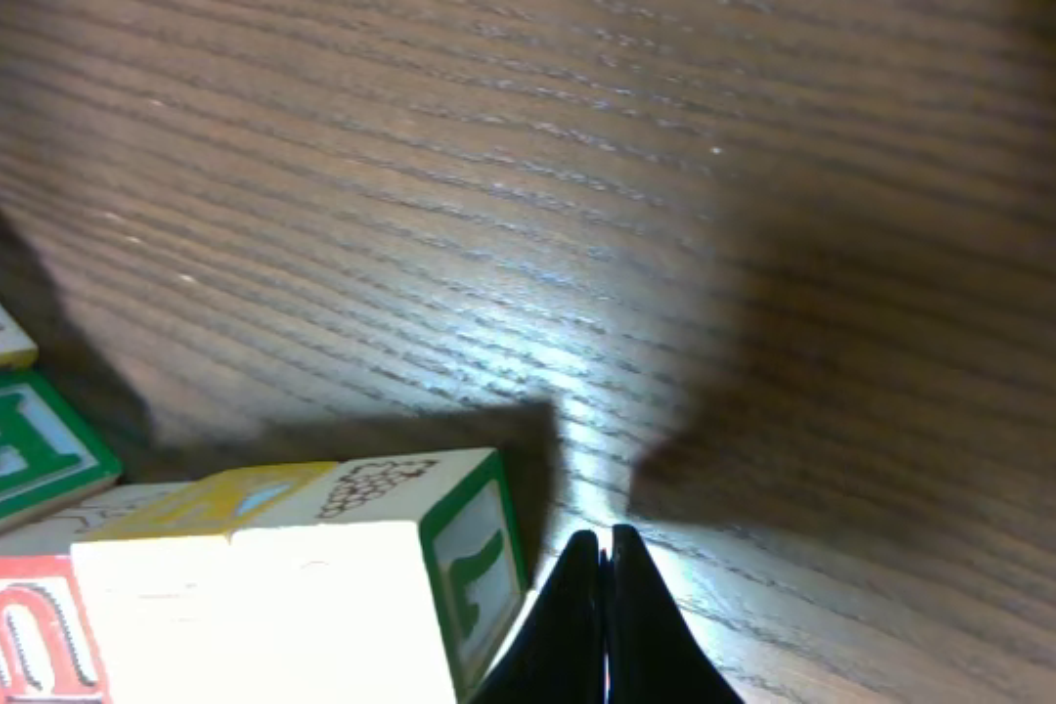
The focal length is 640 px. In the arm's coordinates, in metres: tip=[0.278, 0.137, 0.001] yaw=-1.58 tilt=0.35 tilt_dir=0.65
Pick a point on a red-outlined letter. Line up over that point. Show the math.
Red-outlined letter: pixel (14, 630)
Where the gripper would land: (608, 543)
Gap right in the picture: about -0.094 m
Gap up in the picture: about -0.014 m
Picture right, in the arm's axes = (cos(yaw), sin(yaw)) = (cos(-1.58), sin(-1.58)) = (-0.009, -1.000)
Picture up, in the arm's axes = (-sin(yaw), cos(yaw)) = (1.000, -0.009)
Move = gap right * picture right + gap up * picture up = -0.094 * (-0.009, -1.000) + (-0.014) * (1.000, -0.009) = (-0.013, 0.094) m
New position = tip + move = (0.278, 0.137) + (-0.013, 0.094) = (0.265, 0.231) m
Distance to move = sqrt((-0.013)^2 + 0.094^2) = 0.095 m
Lined up before the move (within 0.02 m)? 0.095 >= 0.02, so no
